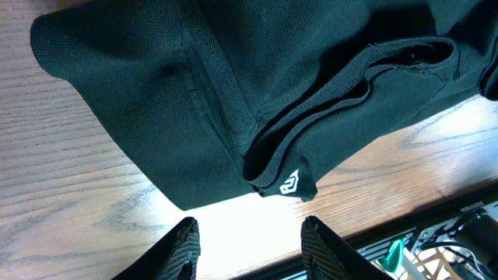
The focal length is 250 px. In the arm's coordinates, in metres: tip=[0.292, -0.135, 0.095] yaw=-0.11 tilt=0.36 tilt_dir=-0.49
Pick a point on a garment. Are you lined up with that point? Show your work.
Garment: at (241, 90)
Spot straight below the gripper: (203, 114)
Error right in the image ≈ 0.017 m
Error up in the image ≈ 0.030 m
Image right, in the arm's axes = (cos(yaw), sin(yaw)) = (cos(-0.11), sin(-0.11)) = (0.994, -0.110)
Image up, in the arm's axes = (-sin(yaw), cos(yaw)) = (0.110, 0.994)
Move = error right × image right + error up × image up = 0.017 × (0.994, -0.110) + 0.030 × (0.110, 0.994) = (0.020, 0.028) m
New position = tip + move = (0.292, -0.135) + (0.020, 0.028) = (0.312, -0.107) m
Length of the move = √(0.020² + 0.028²) = 0.034 m
Lined up (within 0.02 m)? 0.034 ≥ 0.02, so no
